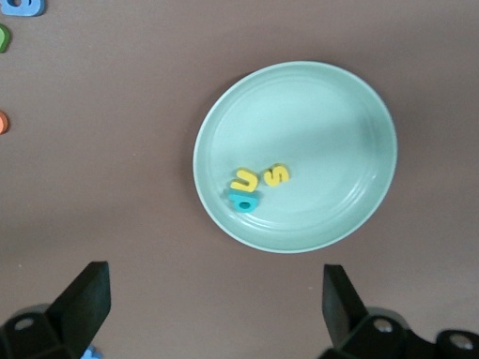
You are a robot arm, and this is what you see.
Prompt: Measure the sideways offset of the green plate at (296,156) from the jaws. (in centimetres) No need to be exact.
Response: It's 7cm to the right.

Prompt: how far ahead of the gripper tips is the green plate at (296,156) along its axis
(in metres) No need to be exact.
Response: Something like 0.21m.

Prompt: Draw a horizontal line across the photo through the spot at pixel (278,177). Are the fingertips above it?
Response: No.

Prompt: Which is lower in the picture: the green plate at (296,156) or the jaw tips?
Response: The jaw tips are lower in the picture.

